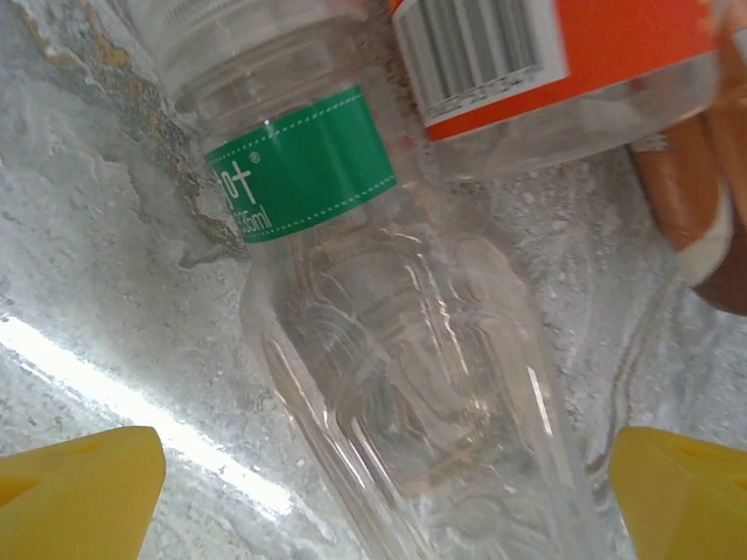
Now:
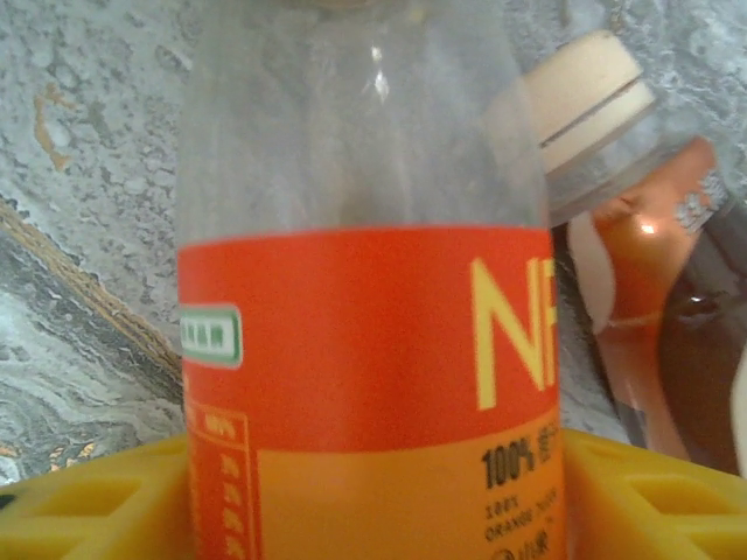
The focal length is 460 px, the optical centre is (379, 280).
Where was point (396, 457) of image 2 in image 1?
out of view
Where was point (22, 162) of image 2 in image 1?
out of view
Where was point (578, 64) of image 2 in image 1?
out of view
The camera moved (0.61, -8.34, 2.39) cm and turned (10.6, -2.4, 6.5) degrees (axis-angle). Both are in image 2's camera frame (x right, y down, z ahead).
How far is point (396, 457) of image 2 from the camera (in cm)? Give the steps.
Match in image 1: out of view, so can't triangulate
Estimated depth ≈ 5.2 cm
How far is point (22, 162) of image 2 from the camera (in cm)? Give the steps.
Match in image 1: out of view, so can't triangulate
Estimated depth ≈ 8.8 cm
